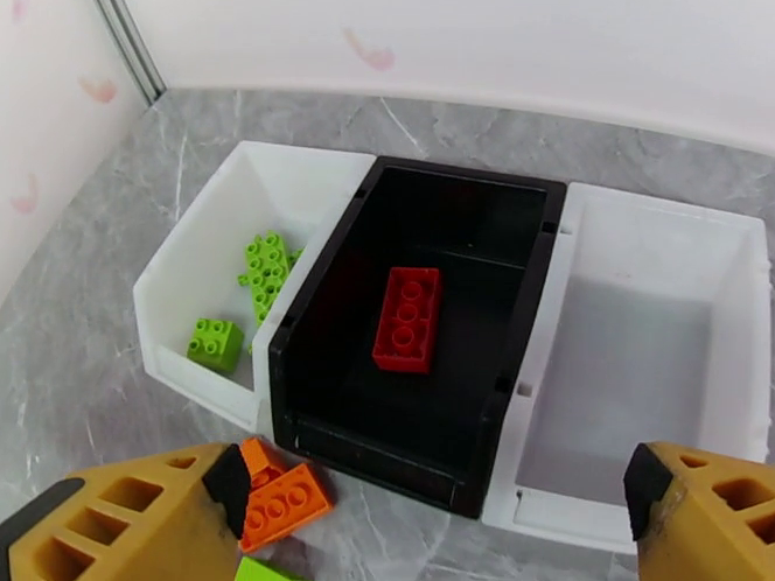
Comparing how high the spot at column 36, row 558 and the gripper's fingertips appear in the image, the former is lower.
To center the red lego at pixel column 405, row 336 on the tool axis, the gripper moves 1.9 centimeters to the left and 10.2 centimeters down.
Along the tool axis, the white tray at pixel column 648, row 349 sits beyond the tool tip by 15.4 centimeters.
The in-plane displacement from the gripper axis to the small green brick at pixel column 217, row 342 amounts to 14.9 centimeters to the left and 12.2 centimeters down.
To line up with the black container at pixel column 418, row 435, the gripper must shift left.
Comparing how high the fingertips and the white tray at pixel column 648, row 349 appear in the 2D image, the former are lower.
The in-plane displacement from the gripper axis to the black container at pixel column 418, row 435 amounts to 1.1 centimeters to the left and 14.3 centimeters down.
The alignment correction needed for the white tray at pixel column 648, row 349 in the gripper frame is 13.0 centimeters to the right and 10.6 centimeters down.
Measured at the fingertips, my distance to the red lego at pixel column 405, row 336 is 19.8 centimeters.
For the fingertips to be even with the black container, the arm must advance 12.6 centimeters.
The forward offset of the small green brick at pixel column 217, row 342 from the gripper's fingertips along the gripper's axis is 17.9 centimeters.
